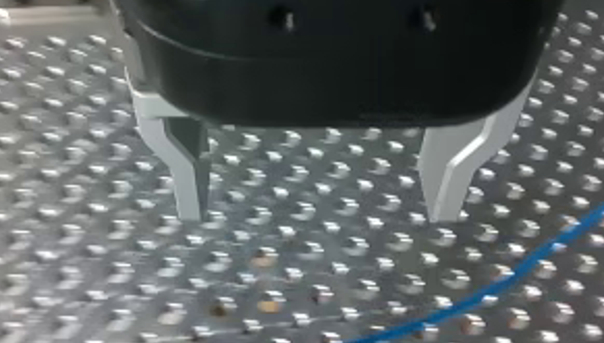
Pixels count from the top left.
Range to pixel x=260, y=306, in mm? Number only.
254
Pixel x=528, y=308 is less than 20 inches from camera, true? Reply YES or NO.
YES
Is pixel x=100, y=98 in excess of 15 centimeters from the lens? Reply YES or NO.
YES
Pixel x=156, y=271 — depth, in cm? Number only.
25.6
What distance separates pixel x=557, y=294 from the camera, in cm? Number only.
27.4
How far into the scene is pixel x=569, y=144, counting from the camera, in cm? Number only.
32.0
